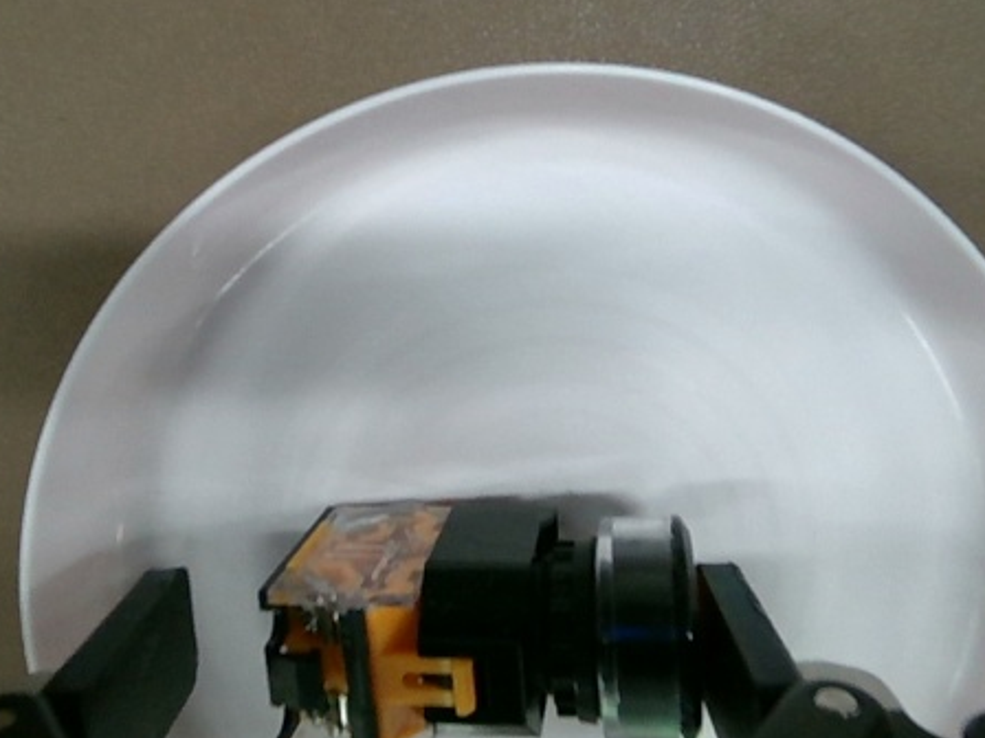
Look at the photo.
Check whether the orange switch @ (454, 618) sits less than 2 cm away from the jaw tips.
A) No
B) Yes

A)

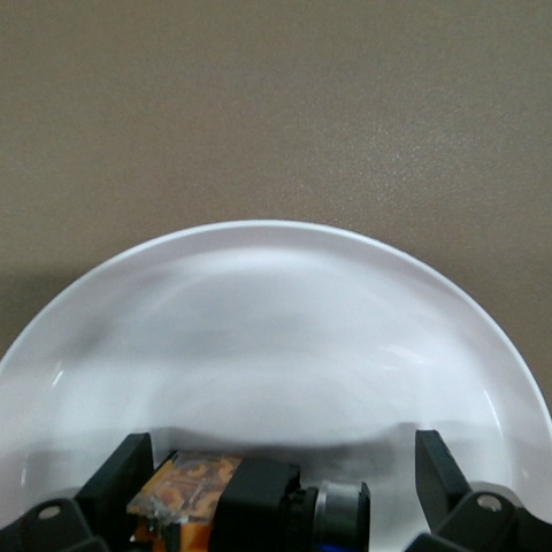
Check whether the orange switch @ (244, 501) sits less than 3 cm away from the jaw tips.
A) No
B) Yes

A)

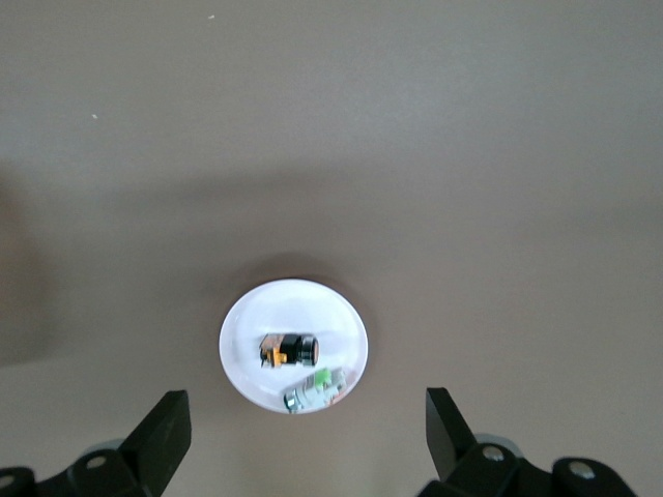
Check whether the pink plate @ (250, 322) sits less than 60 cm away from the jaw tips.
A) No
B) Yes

B)

